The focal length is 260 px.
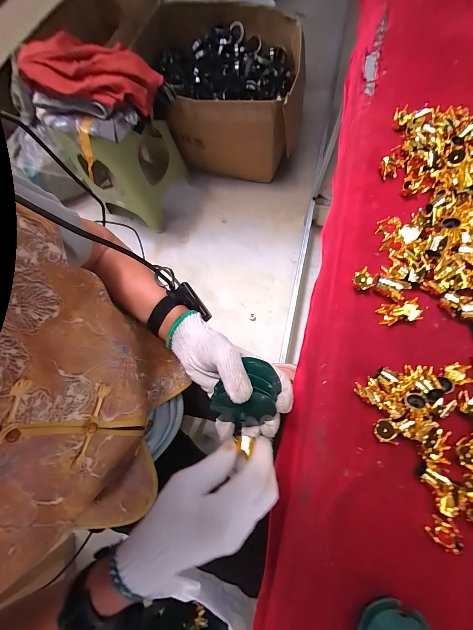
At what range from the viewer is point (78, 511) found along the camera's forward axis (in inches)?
10.22

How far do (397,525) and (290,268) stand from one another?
1.01 metres

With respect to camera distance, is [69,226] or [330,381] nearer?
[69,226]

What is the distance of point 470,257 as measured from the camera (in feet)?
1.18

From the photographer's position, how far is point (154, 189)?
112.2 cm

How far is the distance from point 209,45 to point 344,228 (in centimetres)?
122.8

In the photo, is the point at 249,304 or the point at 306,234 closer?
the point at 306,234

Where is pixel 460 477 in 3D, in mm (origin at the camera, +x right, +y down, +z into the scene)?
(256, 185, 301)

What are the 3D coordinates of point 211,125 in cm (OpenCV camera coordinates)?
(-9.8, -74.9, 103.8)

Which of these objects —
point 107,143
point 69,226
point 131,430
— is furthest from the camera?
point 107,143

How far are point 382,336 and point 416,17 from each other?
64.0 centimetres

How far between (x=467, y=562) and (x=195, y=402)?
376 mm

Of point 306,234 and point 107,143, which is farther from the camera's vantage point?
point 306,234

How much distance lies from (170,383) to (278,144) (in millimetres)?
1105

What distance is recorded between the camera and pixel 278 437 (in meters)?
0.34

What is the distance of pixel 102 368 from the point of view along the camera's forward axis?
0.29 metres

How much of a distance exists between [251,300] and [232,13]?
119.7 centimetres

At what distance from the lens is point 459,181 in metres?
0.39

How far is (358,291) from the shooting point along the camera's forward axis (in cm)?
37.4

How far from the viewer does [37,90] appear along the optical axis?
2.546 ft

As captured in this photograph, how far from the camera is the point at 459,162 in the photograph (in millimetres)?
390

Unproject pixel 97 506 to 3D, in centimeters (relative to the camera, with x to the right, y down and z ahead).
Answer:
(-20.3, 28.1, 38.7)

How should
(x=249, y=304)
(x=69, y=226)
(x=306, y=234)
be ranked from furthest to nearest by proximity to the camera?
1. (x=249, y=304)
2. (x=306, y=234)
3. (x=69, y=226)
